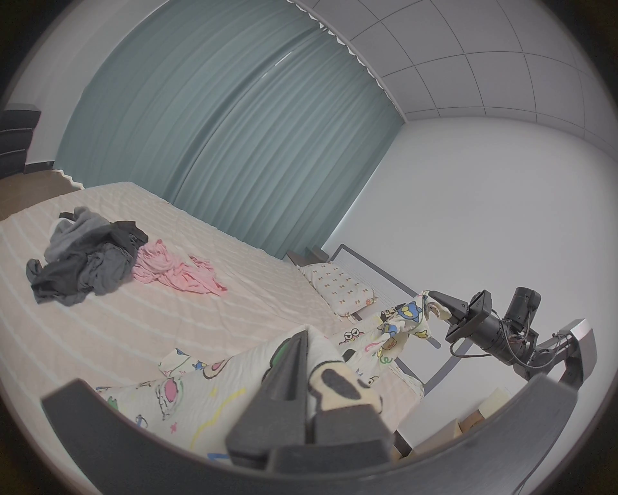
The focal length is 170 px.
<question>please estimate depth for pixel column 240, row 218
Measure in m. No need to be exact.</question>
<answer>1.54 m</answer>
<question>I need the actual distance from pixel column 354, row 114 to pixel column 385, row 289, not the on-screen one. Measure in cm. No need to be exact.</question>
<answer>190 cm</answer>
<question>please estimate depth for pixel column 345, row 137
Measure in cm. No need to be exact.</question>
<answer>165 cm</answer>
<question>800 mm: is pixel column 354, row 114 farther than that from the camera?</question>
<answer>yes</answer>
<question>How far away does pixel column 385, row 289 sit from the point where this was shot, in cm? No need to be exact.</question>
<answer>124 cm</answer>
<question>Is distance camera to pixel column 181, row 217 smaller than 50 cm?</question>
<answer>no</answer>
